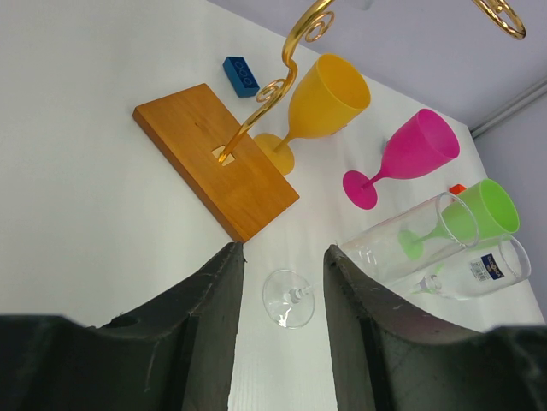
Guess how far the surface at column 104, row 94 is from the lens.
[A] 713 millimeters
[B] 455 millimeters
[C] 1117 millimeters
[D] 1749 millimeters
B
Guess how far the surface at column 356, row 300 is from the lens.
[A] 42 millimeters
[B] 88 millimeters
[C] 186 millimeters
B
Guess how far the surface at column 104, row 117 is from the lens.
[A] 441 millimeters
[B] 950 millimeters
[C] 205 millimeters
A
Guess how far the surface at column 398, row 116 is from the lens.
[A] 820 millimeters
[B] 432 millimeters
A
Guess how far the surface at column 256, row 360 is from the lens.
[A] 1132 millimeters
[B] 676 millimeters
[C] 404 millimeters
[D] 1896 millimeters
C
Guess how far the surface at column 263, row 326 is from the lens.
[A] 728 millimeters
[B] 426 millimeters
B
